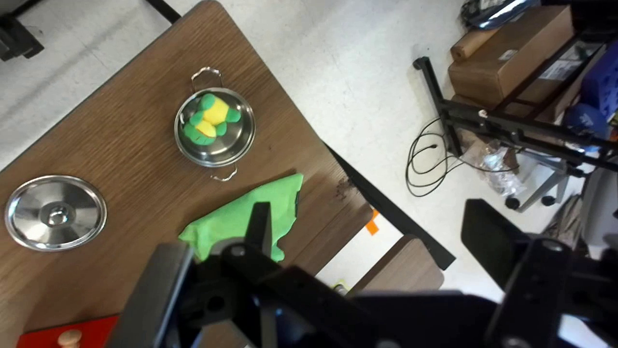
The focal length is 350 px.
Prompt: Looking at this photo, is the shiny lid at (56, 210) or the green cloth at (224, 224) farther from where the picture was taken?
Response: green cloth

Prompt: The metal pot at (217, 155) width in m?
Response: 0.095

